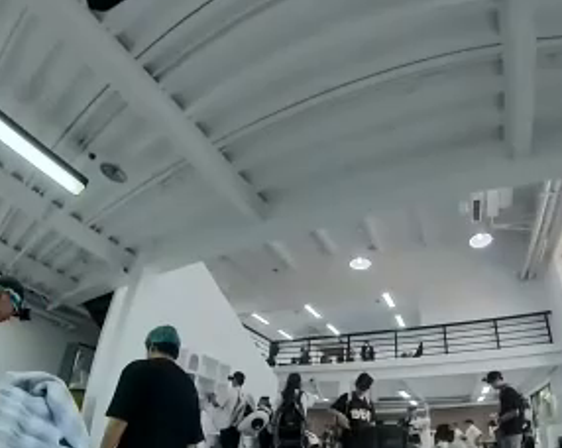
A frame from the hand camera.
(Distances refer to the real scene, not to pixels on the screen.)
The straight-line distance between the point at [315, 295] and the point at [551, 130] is 6.67m.
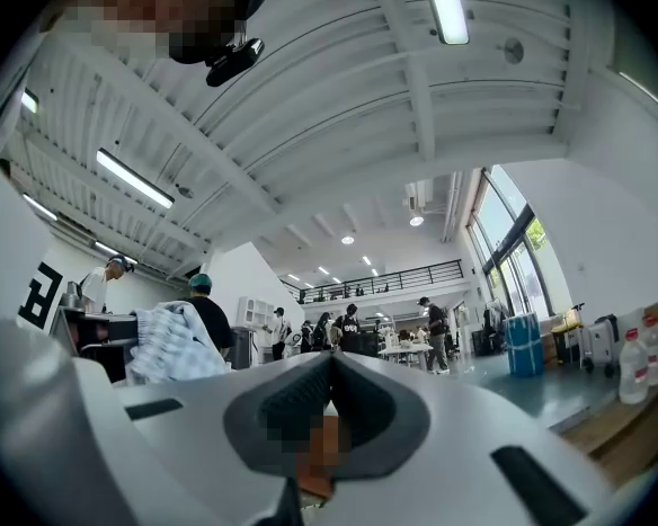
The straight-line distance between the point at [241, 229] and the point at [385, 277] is 5.99m.
